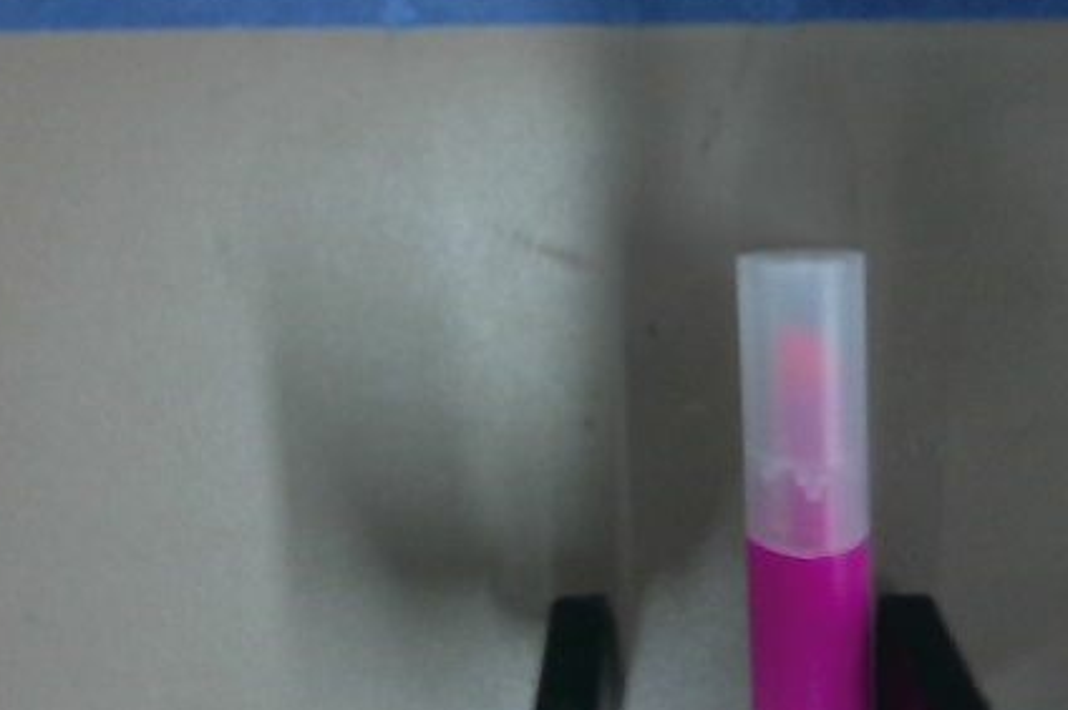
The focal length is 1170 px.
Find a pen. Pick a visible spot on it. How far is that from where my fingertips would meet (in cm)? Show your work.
Where the fingertips would meet: pixel (742, 667), depth ≈ 16.0 cm
Pen: pixel (804, 401), depth ≈ 14.4 cm
Forward = object depth - fingertip depth = 14.4 - 16.0 = -1.6 cm
Right of the fingertips ≈ 0.6 cm
Down from the fingertips ≈ -3.9 cm
Total distance = √(forward² + right² + down²) = √((-1.6)² + 0.6² + (-3.9)²) = 4.3 cm
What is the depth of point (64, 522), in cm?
15.3
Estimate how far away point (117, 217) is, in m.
0.149
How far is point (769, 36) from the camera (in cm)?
14.5
